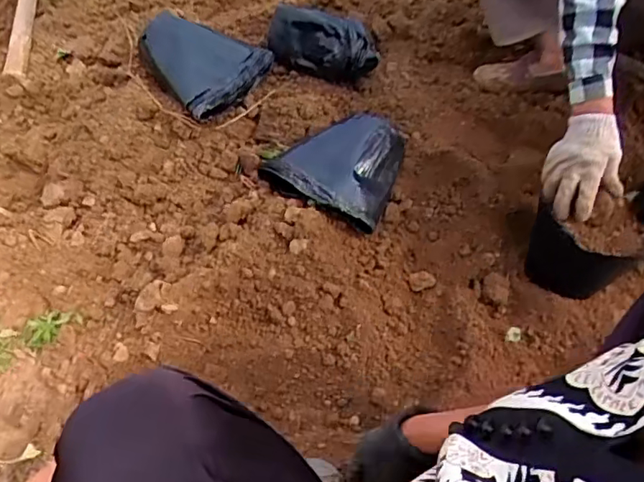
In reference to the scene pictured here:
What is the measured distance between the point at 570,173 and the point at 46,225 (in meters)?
0.82

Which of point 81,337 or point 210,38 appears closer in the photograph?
point 81,337

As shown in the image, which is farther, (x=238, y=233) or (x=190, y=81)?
(x=190, y=81)

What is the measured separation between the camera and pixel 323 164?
2.971ft

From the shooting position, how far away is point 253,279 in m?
0.86

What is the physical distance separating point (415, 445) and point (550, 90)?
0.73m

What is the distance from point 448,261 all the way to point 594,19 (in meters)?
0.40

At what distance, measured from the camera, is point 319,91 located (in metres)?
1.02

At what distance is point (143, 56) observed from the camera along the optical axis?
39.34 inches

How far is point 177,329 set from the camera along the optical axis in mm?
803

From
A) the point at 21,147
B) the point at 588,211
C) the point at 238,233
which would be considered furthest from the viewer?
the point at 21,147

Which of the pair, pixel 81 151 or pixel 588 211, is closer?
pixel 588 211

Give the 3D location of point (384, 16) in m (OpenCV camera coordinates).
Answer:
(0.121, -0.432, 1.079)

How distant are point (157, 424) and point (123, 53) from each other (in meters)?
0.97

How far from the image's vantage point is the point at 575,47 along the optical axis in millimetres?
782

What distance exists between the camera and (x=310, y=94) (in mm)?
1009

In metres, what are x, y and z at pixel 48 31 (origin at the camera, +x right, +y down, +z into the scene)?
(-0.576, -0.442, 1.168)

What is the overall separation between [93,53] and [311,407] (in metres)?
0.80

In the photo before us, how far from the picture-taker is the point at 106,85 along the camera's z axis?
3.473 feet

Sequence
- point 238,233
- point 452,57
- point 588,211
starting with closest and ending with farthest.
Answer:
point 588,211
point 238,233
point 452,57

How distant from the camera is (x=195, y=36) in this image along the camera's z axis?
93.4 centimetres

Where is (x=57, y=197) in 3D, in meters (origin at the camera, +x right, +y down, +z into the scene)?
(-0.444, -0.072, 0.929)

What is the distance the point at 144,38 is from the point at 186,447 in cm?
83.3
